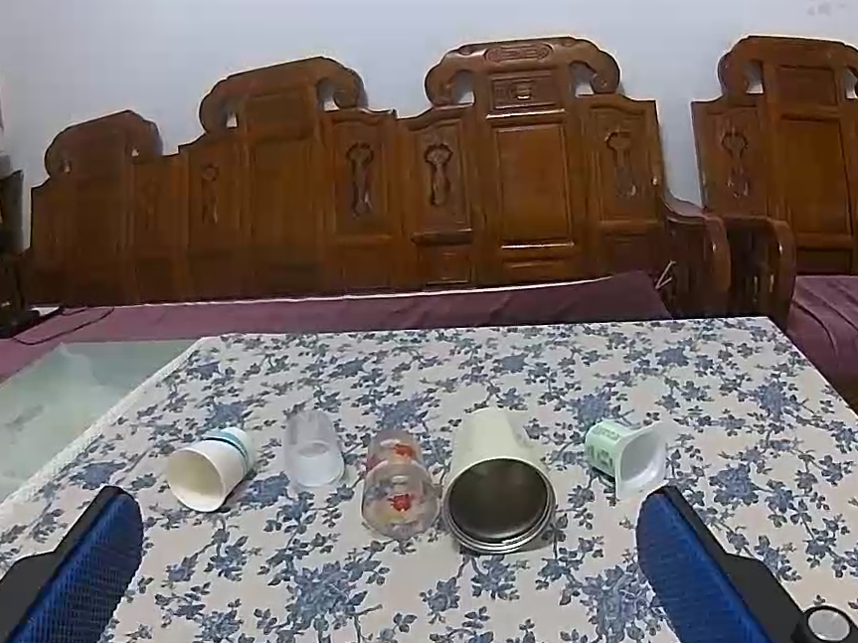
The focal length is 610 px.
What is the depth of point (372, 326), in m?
1.399
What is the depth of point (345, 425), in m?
0.723
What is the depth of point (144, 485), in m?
0.631
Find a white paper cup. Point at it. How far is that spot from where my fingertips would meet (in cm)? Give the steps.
Where the fingertips would meet: at (394, 493), depth: about 12.9 cm
White paper cup: at (202, 472), depth: about 57.4 cm
Forward = object depth - fingertip depth = 57.4 - 12.9 = 44.5 cm
Right of the fingertips: about -18.6 cm
Down from the fingertips: about 11.0 cm
Straight-line distance = sqrt(forward^2 + right^2 + down^2) = sqrt(44.5^2 + (-18.6)^2 + 11.0^2) = 49.5 cm
